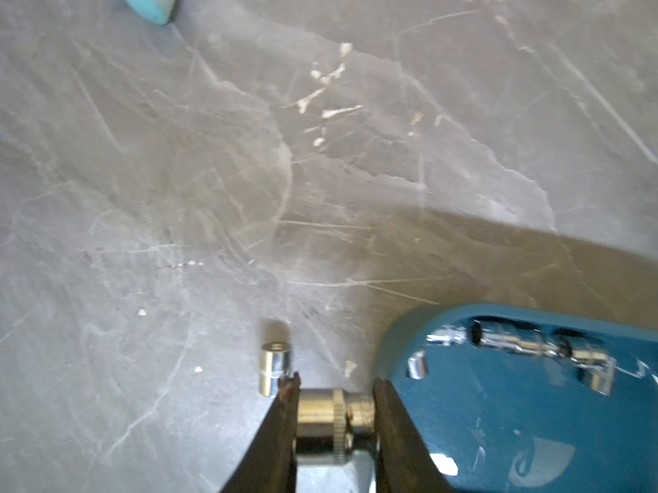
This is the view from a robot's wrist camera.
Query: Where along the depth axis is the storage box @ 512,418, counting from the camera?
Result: 0.195 meters
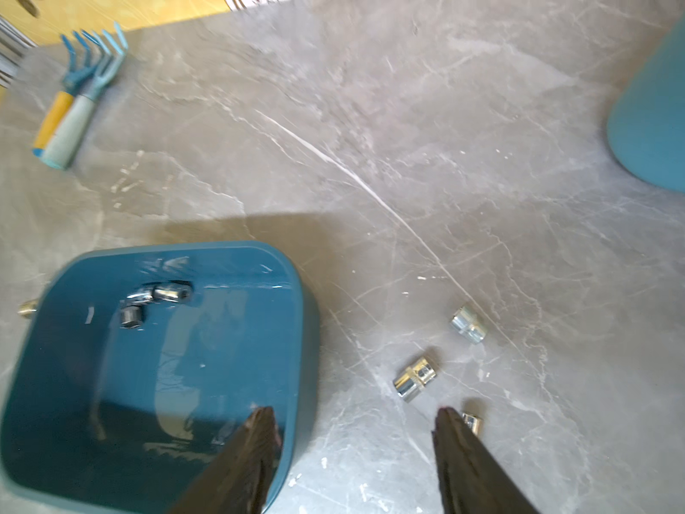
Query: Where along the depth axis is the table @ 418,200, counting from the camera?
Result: 0.259 meters
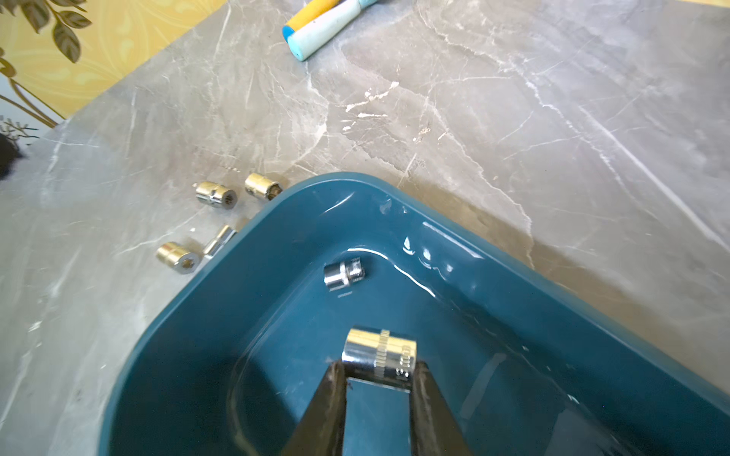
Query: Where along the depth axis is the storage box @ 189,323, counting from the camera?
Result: 0.132 meters
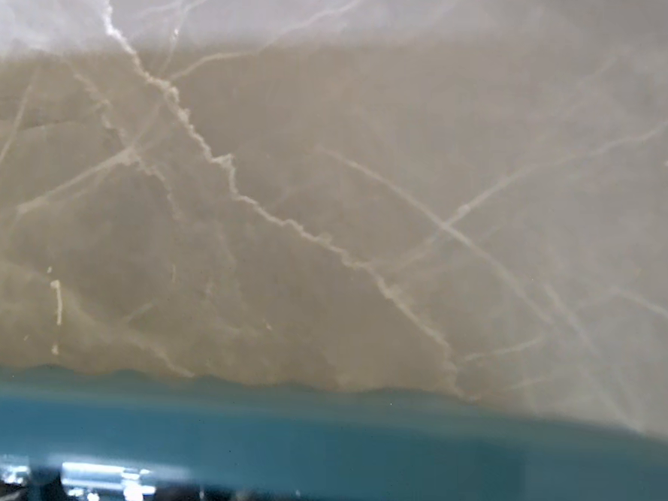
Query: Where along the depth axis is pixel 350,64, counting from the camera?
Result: 0.104 meters
